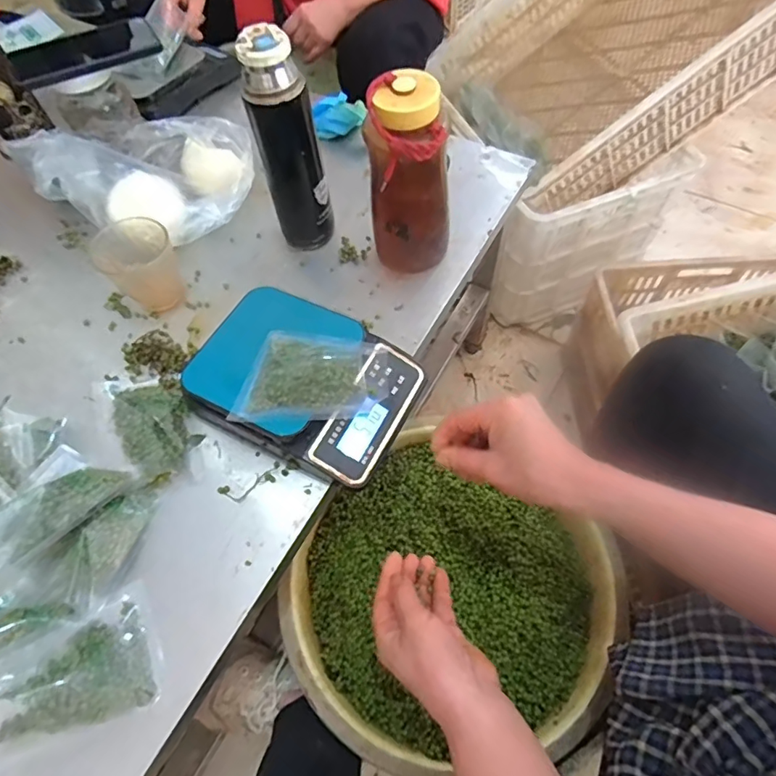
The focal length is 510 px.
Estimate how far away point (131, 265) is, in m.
0.549
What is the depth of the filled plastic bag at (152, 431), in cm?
52.7
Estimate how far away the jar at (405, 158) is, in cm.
54.3
